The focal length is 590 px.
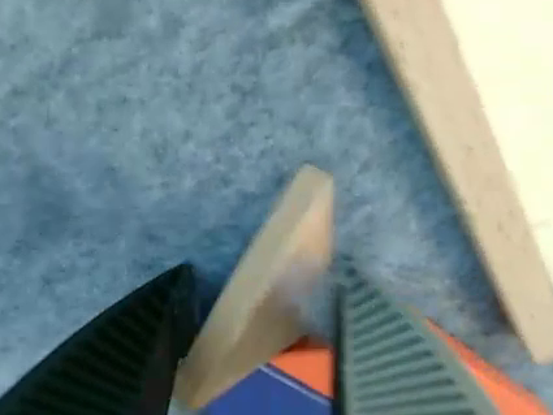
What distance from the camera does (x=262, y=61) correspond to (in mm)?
96

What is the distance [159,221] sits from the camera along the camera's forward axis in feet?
0.360

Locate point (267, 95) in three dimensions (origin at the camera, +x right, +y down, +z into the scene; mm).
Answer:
(-2, -19, 99)

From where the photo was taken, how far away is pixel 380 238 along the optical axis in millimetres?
119

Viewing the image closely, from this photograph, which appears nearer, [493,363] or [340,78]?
[340,78]

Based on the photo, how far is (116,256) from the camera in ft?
0.369

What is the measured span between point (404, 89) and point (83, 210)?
0.060 metres

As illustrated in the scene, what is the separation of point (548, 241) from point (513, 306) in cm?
1.5

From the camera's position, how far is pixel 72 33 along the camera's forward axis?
9.0 centimetres

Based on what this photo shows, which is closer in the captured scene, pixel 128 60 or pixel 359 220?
pixel 128 60

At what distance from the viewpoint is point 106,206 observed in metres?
0.106

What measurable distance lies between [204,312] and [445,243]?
0.167ft

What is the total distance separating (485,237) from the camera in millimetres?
110

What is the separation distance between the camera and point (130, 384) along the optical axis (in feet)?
0.306

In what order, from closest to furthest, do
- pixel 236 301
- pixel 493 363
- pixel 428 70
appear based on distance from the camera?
pixel 428 70 → pixel 236 301 → pixel 493 363

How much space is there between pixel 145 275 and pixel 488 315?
75 mm

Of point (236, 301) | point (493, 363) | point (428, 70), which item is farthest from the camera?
point (493, 363)

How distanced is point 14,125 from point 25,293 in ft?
0.119

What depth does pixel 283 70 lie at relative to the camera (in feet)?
0.320

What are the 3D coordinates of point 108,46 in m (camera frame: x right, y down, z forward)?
(-0.027, -0.026, 0.091)

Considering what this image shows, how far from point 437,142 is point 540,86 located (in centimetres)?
2.1

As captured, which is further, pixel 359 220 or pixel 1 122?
pixel 359 220

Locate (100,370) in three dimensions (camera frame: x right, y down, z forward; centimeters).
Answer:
(-2.9, 2.6, 9.5)
